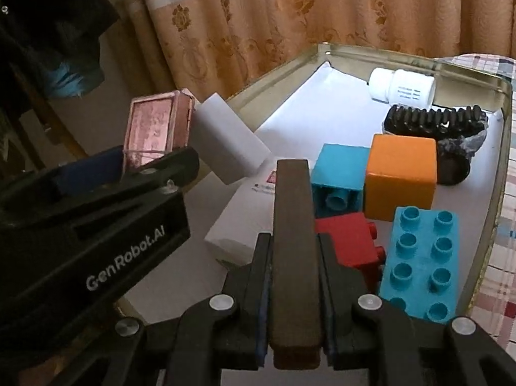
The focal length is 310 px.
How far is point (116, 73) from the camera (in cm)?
107.4
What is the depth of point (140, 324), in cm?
6.5
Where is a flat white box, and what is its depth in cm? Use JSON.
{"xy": [237, 223], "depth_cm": 16.1}
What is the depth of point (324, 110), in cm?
27.7
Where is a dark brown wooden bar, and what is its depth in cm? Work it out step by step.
Position in the image: (294, 218)
Edge pixels: (272, 265), (319, 264)
Apparent size = √((319 − 272)² + (265 − 264)²) = 47 px
Physical size ≈ 1.6 cm
Distance = focal length × physical size ÷ apparent size = 310 × 1.6 ÷ 47 = 10.6 cm
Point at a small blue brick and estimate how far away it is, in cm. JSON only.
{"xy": [338, 178], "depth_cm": 17.1}
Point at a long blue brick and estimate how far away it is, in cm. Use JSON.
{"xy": [424, 264], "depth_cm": 11.1}
